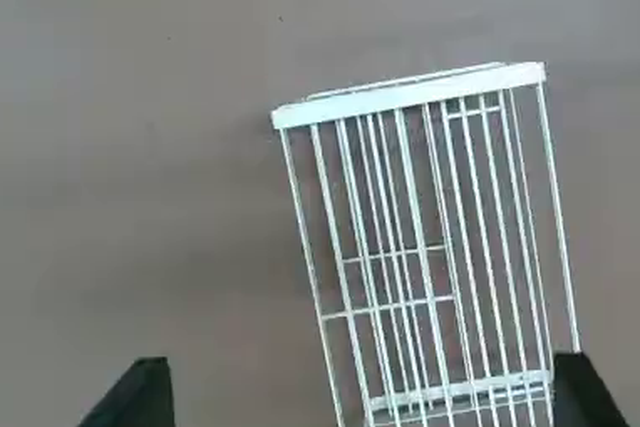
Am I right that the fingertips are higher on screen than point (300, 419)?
yes
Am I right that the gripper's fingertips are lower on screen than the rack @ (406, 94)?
yes
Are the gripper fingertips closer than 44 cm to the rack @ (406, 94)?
yes
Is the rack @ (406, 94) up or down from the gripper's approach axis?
up
